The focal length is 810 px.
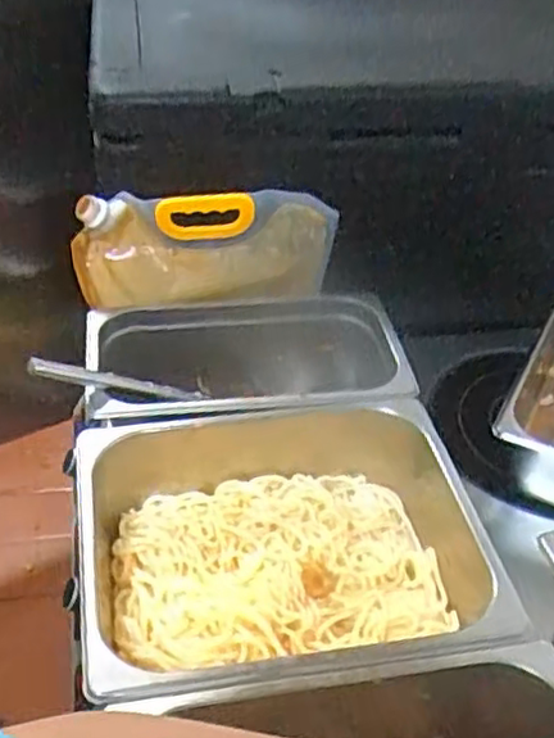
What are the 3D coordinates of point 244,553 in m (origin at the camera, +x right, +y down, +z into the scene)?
(-0.030, 0.167, 0.729)

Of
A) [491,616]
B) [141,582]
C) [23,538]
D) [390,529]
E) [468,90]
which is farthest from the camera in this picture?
[23,538]

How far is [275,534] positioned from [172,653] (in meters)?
0.153

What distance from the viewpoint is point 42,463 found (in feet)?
6.863

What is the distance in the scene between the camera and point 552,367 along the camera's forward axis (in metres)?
1.046

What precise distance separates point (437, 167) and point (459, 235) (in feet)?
0.318

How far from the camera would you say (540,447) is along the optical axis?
821mm

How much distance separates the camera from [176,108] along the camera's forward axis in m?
0.904

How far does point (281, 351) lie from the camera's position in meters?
0.937

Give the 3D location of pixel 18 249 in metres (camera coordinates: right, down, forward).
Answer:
(-0.564, -0.260, 1.761)

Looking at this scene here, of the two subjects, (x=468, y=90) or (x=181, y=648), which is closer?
(x=181, y=648)

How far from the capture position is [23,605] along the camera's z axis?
1797mm

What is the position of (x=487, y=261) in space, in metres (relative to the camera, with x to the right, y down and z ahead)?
(0.263, -0.134, 1.038)

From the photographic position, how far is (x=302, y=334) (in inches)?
36.58

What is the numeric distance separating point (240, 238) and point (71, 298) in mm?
1002

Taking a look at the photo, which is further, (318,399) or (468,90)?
(468,90)

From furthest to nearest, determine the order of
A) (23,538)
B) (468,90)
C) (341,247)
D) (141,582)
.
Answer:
1. (23,538)
2. (341,247)
3. (468,90)
4. (141,582)

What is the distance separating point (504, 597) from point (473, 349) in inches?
20.47

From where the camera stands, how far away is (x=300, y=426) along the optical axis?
0.753 m

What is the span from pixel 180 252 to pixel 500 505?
0.451 m

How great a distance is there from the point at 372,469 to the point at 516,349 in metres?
0.372

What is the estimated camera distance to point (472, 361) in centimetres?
107.2
